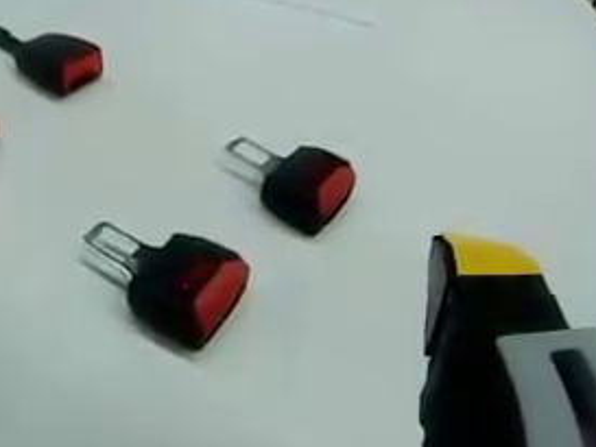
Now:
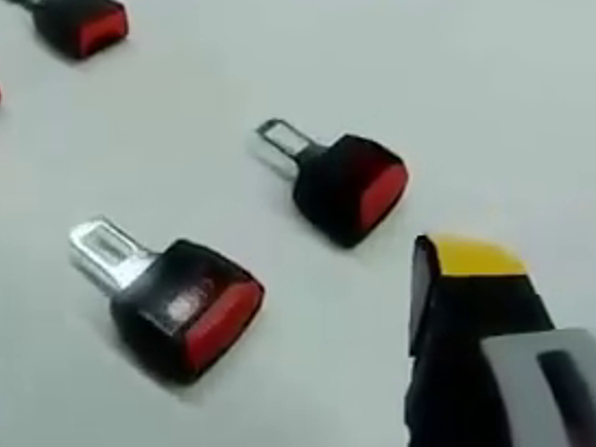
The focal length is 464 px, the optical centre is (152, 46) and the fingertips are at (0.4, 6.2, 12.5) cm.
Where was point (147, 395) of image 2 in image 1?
[162, 362]
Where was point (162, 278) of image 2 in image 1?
[166, 265]
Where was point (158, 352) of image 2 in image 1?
[170, 323]
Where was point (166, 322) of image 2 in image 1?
[174, 299]
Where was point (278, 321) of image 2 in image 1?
[262, 296]
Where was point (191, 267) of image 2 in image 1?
[189, 254]
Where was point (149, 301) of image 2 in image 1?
[157, 285]
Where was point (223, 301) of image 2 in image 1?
[219, 279]
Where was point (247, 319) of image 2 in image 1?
[239, 293]
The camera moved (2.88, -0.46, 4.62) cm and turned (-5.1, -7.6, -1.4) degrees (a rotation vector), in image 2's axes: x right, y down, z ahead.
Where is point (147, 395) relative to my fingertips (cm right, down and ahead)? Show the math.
Same point in image 1: (162, 362)
Lens distortion: too large to triangulate
Depth by eye ~ 14.4 cm
Right of the camera ~ -0.2 cm
Down from the camera ~ 13.7 cm
Offset = (right, down, depth) - fingertips = (-0.2, 13.7, 14.4) - (0.4, 6.2, 12.5) = (-0.6, 7.5, 1.9) cm
Would closing now pinch that exact spot? no
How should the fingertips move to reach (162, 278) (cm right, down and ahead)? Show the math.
Same point in image 1: (166, 265)
Lens distortion: large, but it mostly cancels out here
Without the rotation = (166, 265) rotated by (5.1, 7.6, 1.4) degrees = (222, 220)
Parallax in x = 222 - 162 = 60 px
Pixels from centre = 222 - 152 = 70 px
Depth = (focal length * move right - pixels from centre * move ahead) / parallax = (464 * 2.88 - 70 * 4.62) / 60 = (1336.32 - 323.4) / 60 = 1012.92 / 60 = 16.9 cm
Right of the camera ~ 0.4 cm
Down from the camera ~ 9.2 cm
Offset = (right, down, depth) - fingertips = (0.4, 9.2, 16.9) - (0.4, 6.2, 12.5) = (0.0, 3.0, 4.4) cm
Would closing now pinch that exact spot? no
